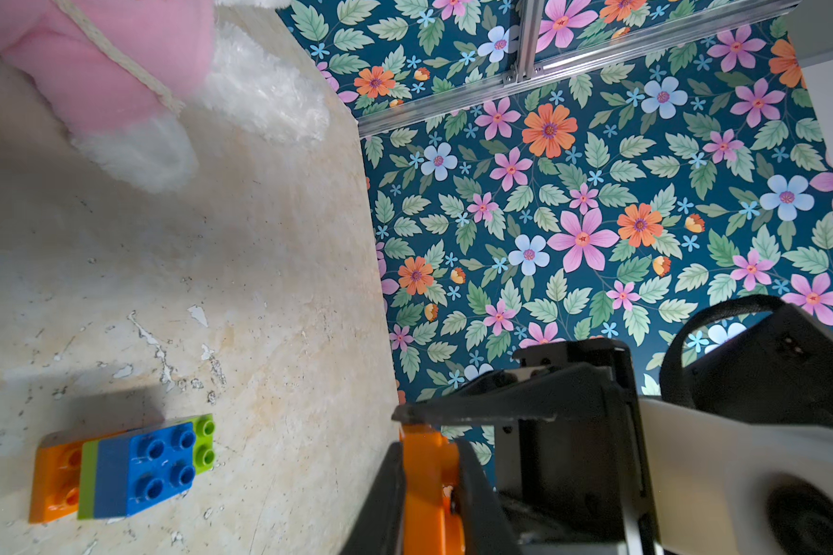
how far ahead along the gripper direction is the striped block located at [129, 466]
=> About 1.2 in.
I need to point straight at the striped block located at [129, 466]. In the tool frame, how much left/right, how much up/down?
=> 5.5 in to the left, 1.9 in down.
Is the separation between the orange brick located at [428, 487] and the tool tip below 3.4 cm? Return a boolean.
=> True
